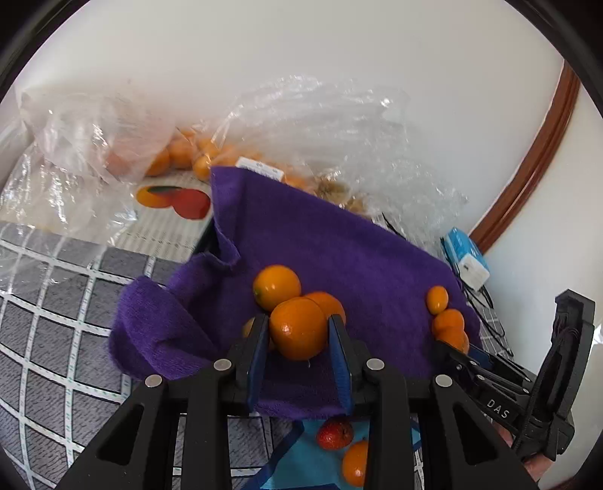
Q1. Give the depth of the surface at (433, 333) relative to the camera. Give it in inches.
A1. 9

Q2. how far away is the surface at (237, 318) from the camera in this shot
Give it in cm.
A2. 15

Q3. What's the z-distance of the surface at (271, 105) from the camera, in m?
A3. 0.24

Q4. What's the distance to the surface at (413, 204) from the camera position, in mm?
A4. 353

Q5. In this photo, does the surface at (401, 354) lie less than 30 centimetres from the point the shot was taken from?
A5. yes

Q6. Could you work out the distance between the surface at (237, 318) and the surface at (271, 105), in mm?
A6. 254

